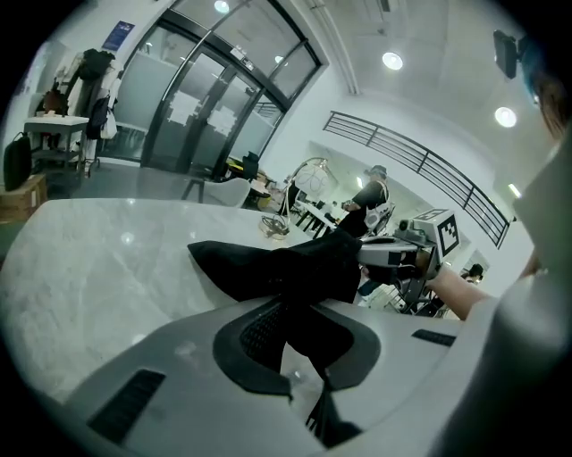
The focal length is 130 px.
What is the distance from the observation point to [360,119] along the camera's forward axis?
10.036 ft

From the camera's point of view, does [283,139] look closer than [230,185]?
No

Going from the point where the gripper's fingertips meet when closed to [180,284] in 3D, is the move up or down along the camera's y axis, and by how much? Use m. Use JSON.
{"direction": "down", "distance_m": 0.058}

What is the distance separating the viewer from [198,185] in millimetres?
984

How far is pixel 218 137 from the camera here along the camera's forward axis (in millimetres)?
2396

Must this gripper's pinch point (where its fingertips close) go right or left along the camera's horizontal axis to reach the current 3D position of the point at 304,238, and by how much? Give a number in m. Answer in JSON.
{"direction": "right", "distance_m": 0.084}

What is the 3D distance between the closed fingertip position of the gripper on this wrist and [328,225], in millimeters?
1652

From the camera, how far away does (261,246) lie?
0.490 m

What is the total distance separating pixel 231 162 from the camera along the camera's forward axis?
296.7 cm

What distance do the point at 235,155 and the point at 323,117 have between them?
300.9 centimetres

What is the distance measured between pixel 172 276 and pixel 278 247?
15.41 inches

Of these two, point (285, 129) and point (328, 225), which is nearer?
point (328, 225)

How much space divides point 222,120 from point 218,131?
256 mm

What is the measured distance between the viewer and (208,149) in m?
2.410

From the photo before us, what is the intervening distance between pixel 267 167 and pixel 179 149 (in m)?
2.131

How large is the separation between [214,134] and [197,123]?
1.394 ft

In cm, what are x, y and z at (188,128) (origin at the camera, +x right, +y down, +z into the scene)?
(-191.1, -188.1, 185.6)

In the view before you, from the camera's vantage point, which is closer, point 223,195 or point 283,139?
point 223,195

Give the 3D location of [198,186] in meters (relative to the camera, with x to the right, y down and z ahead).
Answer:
(-0.758, -0.353, 0.988)

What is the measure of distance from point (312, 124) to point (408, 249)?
4.545 metres

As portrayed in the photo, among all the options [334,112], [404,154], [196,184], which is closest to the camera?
[196,184]

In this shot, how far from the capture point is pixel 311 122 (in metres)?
3.356

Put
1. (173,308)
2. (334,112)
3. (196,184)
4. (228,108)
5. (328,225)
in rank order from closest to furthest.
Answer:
(173,308) < (196,184) < (328,225) < (228,108) < (334,112)

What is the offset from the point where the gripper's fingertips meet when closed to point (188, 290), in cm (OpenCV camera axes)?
(-20.4, 6.9, 10.3)

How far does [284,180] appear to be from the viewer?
4031mm

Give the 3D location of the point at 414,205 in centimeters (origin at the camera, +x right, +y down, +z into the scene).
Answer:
(348.6, -61.9, 294.0)

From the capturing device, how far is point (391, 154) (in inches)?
108.54
